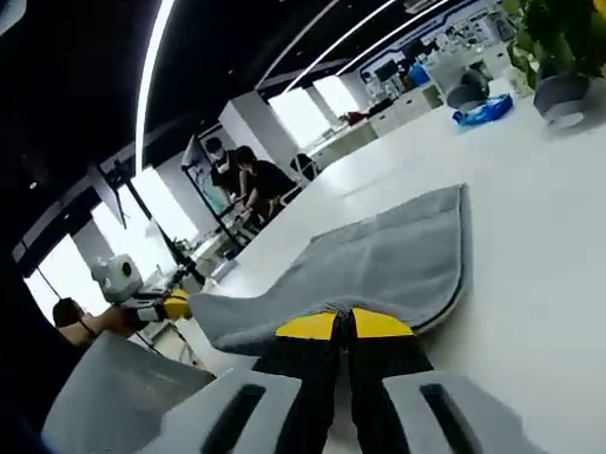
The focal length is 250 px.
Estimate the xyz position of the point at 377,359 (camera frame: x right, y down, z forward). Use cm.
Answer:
(2.2, 4.3, 6.9)

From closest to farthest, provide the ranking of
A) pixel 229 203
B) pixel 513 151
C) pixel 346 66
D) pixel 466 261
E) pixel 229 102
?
pixel 466 261 → pixel 513 151 → pixel 229 203 → pixel 229 102 → pixel 346 66

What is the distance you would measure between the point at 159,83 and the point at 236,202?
2.212 m

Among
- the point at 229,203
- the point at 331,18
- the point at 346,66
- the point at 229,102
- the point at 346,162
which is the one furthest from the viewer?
the point at 346,66

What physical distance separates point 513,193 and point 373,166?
1.902ft

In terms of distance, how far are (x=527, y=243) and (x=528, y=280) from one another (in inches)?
1.78

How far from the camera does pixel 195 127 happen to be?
15.082 feet

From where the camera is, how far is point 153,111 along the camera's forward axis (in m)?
3.093

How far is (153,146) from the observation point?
4076 mm

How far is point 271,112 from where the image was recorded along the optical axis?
4752 millimetres

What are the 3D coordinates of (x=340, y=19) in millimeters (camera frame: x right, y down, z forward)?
(576, -3980, 3547)

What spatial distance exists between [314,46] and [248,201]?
4036 mm

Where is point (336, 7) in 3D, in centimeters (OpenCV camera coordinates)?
(43.6, -376.1, 304.4)

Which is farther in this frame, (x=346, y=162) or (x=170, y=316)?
(x=346, y=162)

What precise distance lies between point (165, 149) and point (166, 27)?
350.2 cm

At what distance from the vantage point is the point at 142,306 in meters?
0.304

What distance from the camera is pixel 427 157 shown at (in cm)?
51.6

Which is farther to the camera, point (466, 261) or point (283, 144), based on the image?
point (283, 144)

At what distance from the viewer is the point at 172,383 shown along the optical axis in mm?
272

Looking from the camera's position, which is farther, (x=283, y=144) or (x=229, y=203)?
(x=283, y=144)

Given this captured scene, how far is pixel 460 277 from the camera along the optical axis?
0.669 feet

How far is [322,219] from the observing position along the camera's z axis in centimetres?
66.3

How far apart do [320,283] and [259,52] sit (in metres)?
4.336
